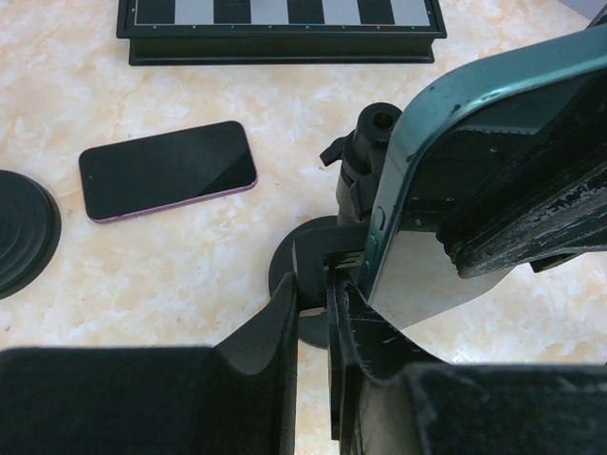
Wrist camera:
Let me know the depth of the spot at (57, 332). In inches, please. Use a full sentence.
By my estimate, the spot at (57, 332) is 12.8 inches from the camera.
Length of the straight line joining the spot at (52, 318) and the spot at (192, 228) in inches? Use a full sentence.
Measured in 3D, the distance from the spot at (52, 318) to the spot at (192, 228) is 5.0 inches.
dist the spot at (228, 126) to the spot at (557, 206) in inches? Use a full sentence.
From the spot at (228, 126) to the spot at (557, 206) it is 13.3 inches.
does the spot at (52, 318) sit closer to the lens than the spot at (151, 107) does
(Y/N)
Y
Relative to the camera, is the spot at (557, 206) nearer than the spot at (107, 146)? (Y/N)
Y
I want to know how far the spot at (192, 228) is from the camera. In inches, please. Use a full sentence.
Looking through the camera, the spot at (192, 228) is about 14.1 inches away.
Please report the distance between the lens and the spot at (228, 126). In inches, please. Use a full sentence.
The distance from the camera to the spot at (228, 126) is 15.2 inches.
How far apart are the spot at (151, 107) and the spot at (57, 332) in real space, point to point in inches? Use a full sentence.
The distance from the spot at (151, 107) to the spot at (57, 332) is 8.5 inches.
